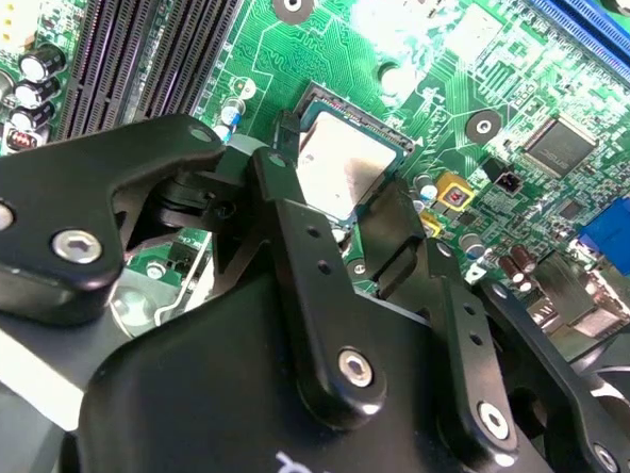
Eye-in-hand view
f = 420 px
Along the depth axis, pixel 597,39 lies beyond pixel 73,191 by 49mm.
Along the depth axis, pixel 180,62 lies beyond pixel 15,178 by 59mm.
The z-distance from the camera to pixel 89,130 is 137mm.
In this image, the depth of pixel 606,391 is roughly 144mm.
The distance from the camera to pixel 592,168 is 157mm.
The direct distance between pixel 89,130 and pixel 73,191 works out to 77mm.
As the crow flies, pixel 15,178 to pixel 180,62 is 74mm.
